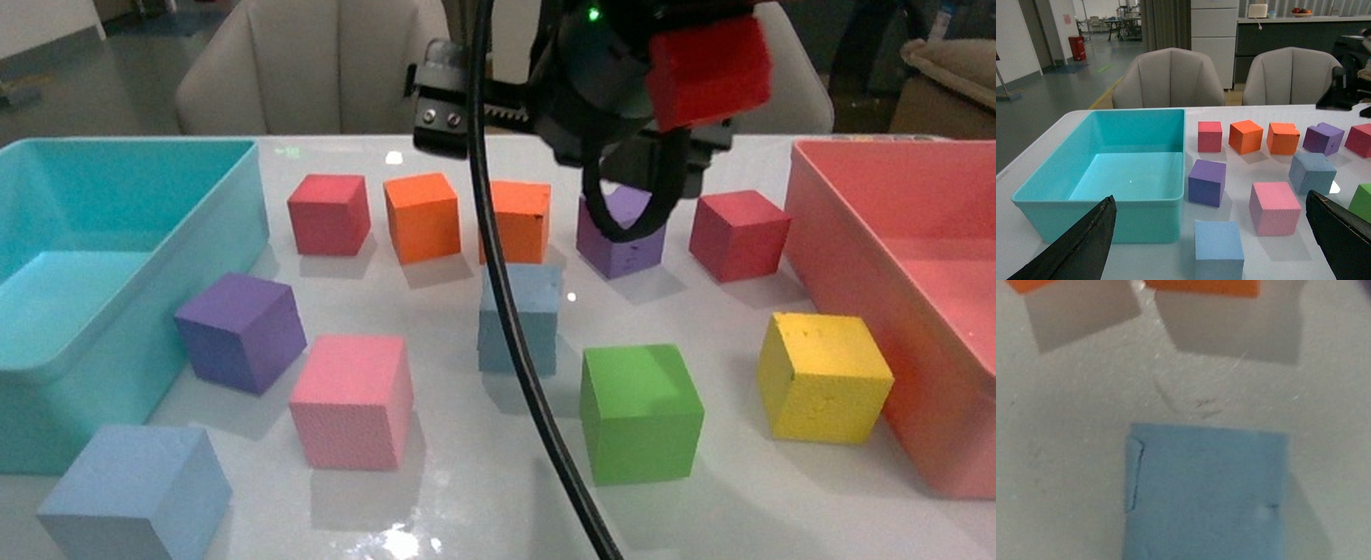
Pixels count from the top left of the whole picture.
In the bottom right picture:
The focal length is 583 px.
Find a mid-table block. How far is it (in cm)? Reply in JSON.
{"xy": [1206, 517], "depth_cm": 20.4}
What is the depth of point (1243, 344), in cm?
29.4
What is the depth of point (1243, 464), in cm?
20.8
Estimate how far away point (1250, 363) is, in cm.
28.9
